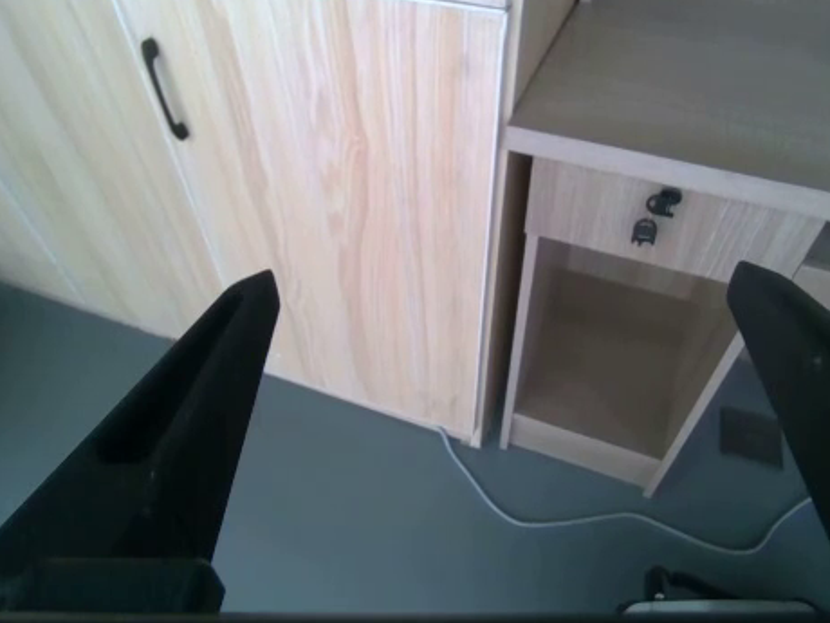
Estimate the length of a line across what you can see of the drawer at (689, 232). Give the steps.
True span ≈ 28.6 cm
Opposite edges: (531, 197), (801, 257)
Span in pixels = √((801 - 531)² + (257 - 197)²) = 277 px
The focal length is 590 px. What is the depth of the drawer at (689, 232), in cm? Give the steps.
Distance from the camera = focal length · true span / span in pixels = 590 · 28.6 / 277 = 60.9 cm
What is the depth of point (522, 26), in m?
0.552
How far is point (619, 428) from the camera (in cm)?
105.7
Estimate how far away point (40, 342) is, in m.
1.384
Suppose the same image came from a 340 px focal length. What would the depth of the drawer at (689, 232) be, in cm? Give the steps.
Distance from the camera = focal length · true span / span in pixels = 340 · 28.6 / 277 = 35.1 cm
